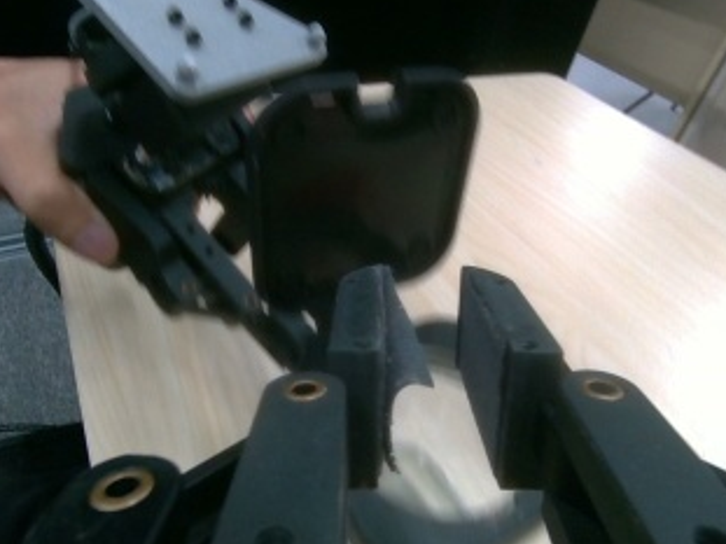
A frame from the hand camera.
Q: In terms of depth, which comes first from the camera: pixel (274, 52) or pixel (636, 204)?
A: Between pixel (274, 52) and pixel (636, 204), the one closer to the camera is pixel (274, 52).
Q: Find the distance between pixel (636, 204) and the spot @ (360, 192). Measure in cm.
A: A straight line from pixel (636, 204) to the spot @ (360, 192) would be 36.7 centimeters long.
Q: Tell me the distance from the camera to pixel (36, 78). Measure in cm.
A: Measured from the camera, pixel (36, 78) is 18.4 centimeters away.
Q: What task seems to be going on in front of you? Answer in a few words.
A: Handling a gripper device by hand
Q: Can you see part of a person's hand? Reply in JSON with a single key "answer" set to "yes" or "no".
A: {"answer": "yes"}
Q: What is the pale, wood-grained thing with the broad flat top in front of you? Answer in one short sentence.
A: It is a table.
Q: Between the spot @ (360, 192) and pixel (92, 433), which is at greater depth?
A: Of the spot @ (360, 192) and pixel (92, 433), the one sitting further away is pixel (92, 433).
